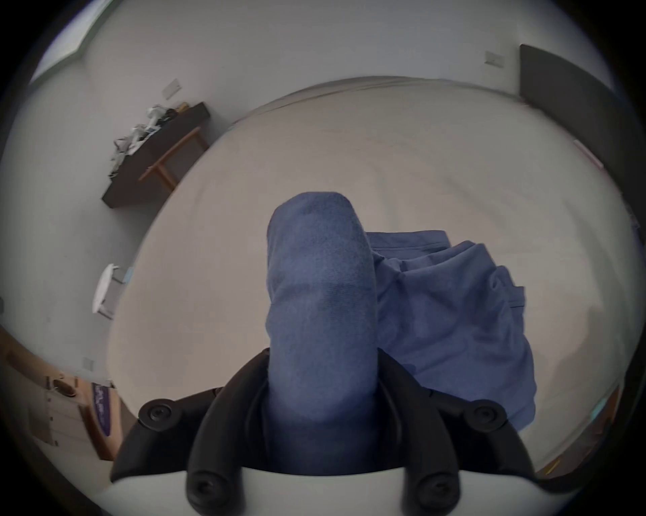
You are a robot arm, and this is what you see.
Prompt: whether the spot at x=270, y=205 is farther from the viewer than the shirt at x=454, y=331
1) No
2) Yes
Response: 2) Yes

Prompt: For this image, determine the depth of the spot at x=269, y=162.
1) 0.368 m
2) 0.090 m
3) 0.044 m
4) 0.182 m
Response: 1) 0.368 m

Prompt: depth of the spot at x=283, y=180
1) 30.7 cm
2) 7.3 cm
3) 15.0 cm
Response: 1) 30.7 cm

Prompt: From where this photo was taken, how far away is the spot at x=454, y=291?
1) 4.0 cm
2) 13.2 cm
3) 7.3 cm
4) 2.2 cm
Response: 2) 13.2 cm

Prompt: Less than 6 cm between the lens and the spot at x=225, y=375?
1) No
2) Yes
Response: 1) No

